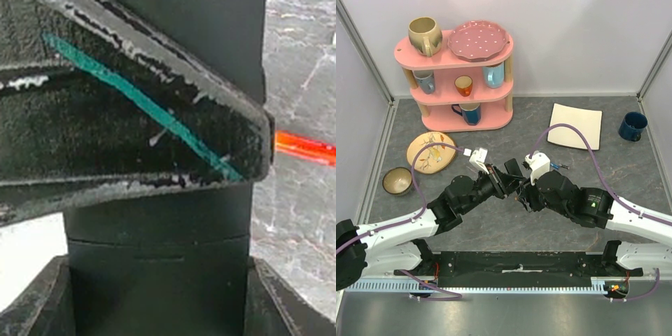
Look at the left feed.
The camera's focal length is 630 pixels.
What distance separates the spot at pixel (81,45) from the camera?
roughly 3.9 inches
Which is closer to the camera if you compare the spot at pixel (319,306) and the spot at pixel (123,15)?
the spot at pixel (123,15)
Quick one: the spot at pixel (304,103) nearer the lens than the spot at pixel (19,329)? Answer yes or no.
no
